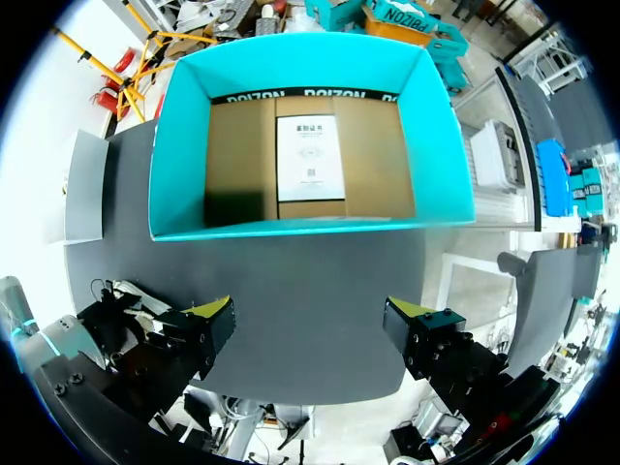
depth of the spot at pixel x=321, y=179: 347 mm
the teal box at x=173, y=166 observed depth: 237 mm
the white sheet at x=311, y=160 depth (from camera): 346 mm
